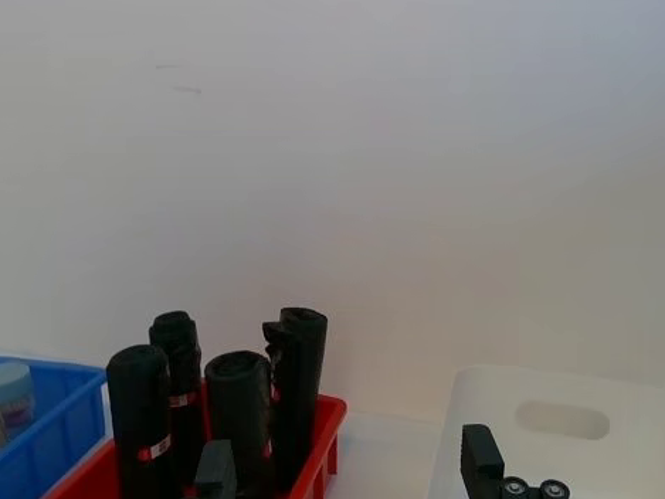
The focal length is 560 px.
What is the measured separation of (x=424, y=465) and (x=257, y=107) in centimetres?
38.6

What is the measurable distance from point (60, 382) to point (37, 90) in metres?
0.32

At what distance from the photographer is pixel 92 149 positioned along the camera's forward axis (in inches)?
24.83

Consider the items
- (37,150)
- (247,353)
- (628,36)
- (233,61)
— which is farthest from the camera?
(37,150)

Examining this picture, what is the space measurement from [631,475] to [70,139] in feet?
2.16

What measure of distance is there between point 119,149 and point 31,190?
14.0 cm

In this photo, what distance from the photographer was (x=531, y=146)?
49.1 cm

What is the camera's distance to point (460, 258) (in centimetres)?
53.8

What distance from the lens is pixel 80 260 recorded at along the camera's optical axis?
68.5 cm

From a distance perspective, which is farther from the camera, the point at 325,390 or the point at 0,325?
the point at 0,325

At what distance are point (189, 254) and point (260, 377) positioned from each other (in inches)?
11.09

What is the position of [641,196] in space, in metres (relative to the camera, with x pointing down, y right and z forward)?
(-0.045, 0.263, 0.473)

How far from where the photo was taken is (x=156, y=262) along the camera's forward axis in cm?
65.3

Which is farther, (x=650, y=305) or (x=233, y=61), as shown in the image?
(x=233, y=61)

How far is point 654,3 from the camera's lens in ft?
1.42

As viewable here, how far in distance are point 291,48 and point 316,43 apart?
2.6cm

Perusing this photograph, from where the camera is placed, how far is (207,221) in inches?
24.27

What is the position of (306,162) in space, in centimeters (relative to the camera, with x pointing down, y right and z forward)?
(-8.6, -2.5, 56.0)

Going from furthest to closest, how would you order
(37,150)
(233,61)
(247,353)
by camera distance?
(37,150) → (233,61) → (247,353)

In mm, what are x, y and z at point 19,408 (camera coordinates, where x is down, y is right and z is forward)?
(153, -301, 528)

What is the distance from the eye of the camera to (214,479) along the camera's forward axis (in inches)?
5.77

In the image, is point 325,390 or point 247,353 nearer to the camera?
point 247,353

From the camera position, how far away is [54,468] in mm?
500
